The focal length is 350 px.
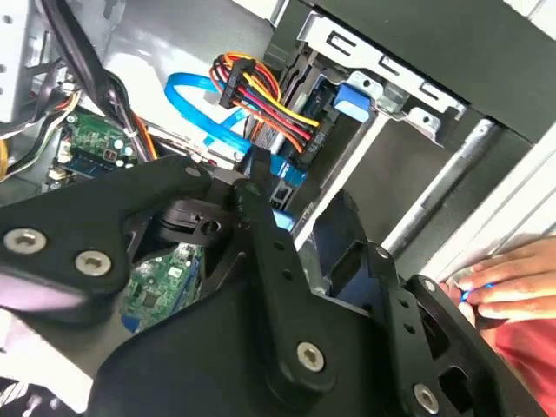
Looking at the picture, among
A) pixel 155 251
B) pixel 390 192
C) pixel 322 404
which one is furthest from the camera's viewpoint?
pixel 390 192

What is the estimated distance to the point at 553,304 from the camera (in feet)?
1.187

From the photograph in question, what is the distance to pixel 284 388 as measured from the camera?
0.191 ft

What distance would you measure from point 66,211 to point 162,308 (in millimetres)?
375

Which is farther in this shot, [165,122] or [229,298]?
[165,122]

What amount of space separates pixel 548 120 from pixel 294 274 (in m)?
0.150

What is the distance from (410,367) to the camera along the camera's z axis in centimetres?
7.0

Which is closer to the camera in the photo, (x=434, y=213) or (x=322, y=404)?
(x=322, y=404)

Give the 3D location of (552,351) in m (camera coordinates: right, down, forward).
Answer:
(0.470, 0.245, 0.579)

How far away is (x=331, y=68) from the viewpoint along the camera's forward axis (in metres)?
0.163

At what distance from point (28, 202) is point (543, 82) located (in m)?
0.190

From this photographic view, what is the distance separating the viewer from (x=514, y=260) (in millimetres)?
394

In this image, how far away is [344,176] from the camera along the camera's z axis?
184 millimetres

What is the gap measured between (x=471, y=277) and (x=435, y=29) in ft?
1.169

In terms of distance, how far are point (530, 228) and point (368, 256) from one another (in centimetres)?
39.9

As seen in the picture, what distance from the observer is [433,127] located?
0.170 meters

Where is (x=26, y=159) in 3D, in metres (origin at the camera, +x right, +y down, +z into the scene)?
(-0.224, -0.043, 0.306)

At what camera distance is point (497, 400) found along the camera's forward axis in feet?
0.254

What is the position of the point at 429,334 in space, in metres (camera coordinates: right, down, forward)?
(0.046, 0.038, 0.102)

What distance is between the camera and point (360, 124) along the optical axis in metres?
0.173

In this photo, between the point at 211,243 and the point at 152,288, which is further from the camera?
the point at 152,288

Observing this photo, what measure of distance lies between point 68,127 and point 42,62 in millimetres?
81

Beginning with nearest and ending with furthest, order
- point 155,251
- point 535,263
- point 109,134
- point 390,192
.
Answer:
1. point 155,251
2. point 390,192
3. point 109,134
4. point 535,263
